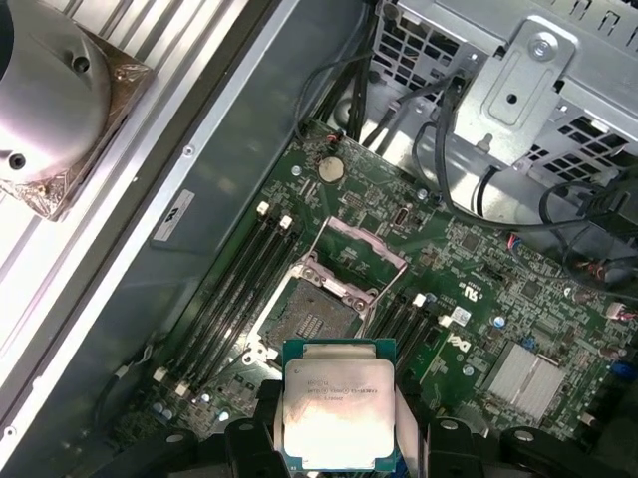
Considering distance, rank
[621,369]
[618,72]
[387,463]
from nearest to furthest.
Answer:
[387,463], [618,72], [621,369]

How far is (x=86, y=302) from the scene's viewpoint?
16.3cm

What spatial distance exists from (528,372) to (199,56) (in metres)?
0.374

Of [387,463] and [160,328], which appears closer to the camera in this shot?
[387,463]

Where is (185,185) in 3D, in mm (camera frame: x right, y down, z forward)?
(-65, -29, 197)

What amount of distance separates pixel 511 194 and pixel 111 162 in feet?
1.121

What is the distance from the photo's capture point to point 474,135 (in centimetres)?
23.0

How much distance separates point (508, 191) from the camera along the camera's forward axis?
12.68 inches

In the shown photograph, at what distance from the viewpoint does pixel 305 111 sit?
1.026 ft

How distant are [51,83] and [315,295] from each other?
0.247m

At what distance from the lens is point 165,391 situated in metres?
0.308

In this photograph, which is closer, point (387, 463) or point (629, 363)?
point (387, 463)

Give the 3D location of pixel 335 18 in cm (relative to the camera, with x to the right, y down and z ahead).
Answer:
(1.2, -14.7, 25.6)

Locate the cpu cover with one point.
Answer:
[368,240]

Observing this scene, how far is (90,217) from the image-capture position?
34.3 cm

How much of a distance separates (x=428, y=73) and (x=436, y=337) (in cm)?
19.5

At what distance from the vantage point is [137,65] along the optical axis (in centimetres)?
33.7

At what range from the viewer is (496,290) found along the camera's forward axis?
305mm
